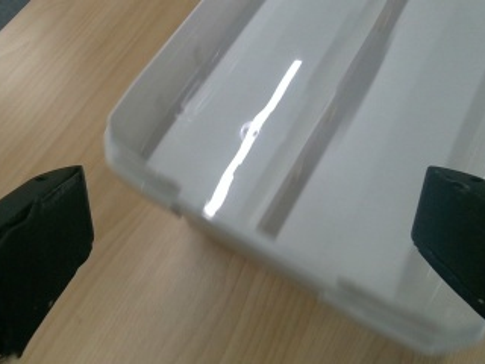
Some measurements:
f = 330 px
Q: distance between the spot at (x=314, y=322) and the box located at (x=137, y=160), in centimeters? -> ~19.9 cm.
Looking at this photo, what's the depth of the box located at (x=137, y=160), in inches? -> ~11.6 in.
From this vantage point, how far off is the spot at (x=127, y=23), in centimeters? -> ~36.3 cm.
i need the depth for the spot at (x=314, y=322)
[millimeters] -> ~240 mm.
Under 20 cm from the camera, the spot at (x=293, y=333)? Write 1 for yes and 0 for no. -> 0
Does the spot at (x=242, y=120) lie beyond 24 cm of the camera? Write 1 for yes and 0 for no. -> 1
